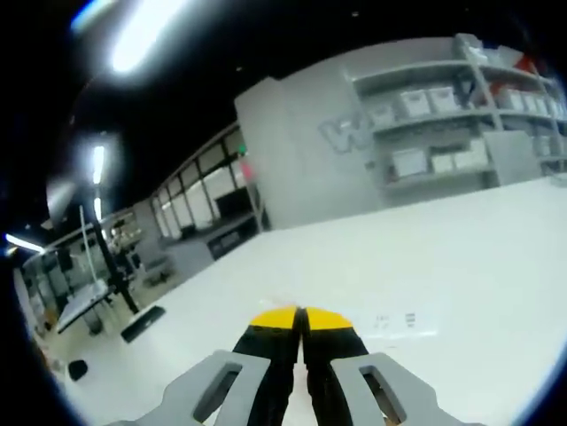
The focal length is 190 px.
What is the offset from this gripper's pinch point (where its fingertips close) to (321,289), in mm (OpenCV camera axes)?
(38, 79, 224)

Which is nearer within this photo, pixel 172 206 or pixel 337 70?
pixel 337 70

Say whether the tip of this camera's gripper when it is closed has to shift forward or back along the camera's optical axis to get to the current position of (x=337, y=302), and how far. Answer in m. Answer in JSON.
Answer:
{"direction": "forward", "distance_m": 0.171}

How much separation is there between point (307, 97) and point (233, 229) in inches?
79.96

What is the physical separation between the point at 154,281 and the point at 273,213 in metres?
2.416

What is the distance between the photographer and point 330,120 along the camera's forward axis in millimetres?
2180

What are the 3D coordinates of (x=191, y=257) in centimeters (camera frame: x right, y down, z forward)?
(-127.7, 44.8, 202.1)

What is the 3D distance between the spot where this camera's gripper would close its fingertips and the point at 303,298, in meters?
0.232

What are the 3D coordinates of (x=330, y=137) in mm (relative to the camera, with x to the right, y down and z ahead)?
(439, -1091, 2247)

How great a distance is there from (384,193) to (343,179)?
0.579 meters

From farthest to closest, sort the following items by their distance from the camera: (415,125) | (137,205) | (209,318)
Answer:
(137,205) → (415,125) → (209,318)

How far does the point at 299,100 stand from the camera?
7.232 ft

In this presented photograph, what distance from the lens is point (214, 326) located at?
31.0 centimetres

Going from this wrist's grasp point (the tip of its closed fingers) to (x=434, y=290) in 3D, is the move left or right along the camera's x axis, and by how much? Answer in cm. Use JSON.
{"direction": "right", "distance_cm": 20.7}

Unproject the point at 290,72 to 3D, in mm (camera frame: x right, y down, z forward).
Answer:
(-88, -2152, 2098)

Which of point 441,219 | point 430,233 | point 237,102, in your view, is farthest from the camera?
point 237,102

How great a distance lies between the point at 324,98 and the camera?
6.918ft

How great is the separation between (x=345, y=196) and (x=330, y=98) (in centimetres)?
135.4

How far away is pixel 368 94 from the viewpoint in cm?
175.8

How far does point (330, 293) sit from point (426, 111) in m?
1.836

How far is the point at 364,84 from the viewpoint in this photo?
58.70 inches

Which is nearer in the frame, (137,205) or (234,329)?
(234,329)

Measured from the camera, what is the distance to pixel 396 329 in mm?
192

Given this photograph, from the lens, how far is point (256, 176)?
2579mm

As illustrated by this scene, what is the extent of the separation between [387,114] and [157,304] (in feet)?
7.217

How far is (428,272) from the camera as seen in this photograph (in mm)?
269
